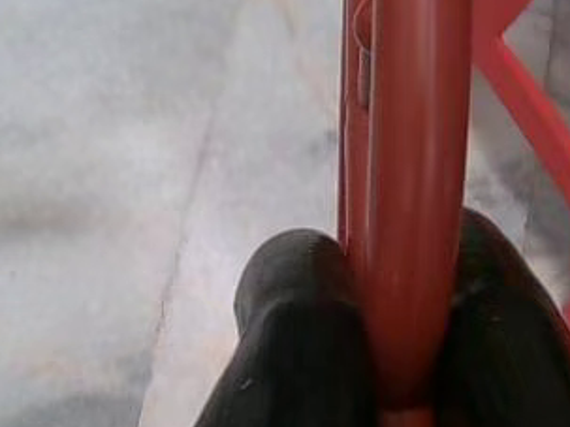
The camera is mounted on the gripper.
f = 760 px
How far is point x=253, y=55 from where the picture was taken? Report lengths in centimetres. 76.2
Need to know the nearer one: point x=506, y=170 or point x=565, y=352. point x=565, y=352
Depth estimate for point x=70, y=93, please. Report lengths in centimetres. 74.5
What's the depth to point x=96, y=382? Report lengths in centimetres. 65.9
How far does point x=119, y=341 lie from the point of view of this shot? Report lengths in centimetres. 67.1
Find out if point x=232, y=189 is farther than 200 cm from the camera no
